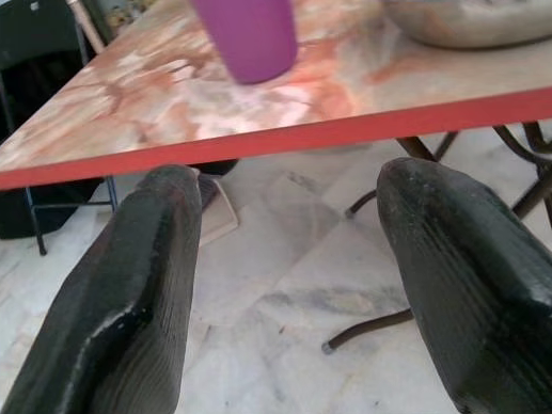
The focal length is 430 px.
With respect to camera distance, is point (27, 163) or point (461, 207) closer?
point (461, 207)

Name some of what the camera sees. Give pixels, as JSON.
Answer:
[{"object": "cup", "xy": [241, 18]}]

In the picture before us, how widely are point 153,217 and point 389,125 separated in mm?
204

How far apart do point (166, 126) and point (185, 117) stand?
0.02 meters

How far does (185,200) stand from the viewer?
0.264ft

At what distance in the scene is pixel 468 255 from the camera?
2.54 inches

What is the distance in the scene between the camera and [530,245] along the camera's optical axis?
0.208 feet

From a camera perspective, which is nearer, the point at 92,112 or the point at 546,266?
the point at 546,266

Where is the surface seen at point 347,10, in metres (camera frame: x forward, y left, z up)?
(0.390, -0.063, 0.176)

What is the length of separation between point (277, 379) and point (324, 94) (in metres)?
0.74

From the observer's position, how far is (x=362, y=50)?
315 millimetres

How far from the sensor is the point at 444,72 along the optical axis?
0.824ft

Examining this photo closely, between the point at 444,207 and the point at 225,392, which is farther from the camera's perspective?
the point at 225,392

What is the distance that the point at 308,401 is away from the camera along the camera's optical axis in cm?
84.7

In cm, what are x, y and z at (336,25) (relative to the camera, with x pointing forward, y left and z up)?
(37.3, -5.1, 15.5)

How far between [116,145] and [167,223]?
11.95 inches

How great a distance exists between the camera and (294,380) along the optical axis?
880 millimetres

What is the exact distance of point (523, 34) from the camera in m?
0.23
